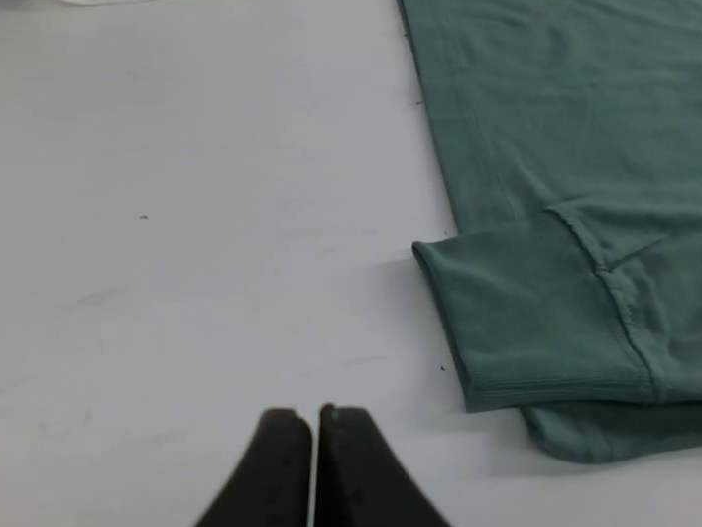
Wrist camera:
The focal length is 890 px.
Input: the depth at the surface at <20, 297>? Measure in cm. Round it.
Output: 33 cm
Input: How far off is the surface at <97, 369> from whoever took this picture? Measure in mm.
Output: 304 mm
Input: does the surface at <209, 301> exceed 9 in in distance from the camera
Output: yes
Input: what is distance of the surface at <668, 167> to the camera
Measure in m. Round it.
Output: 0.38 m
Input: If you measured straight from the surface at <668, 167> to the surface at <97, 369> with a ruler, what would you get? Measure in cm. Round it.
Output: 24 cm
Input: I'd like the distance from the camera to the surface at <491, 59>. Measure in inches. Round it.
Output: 18 in
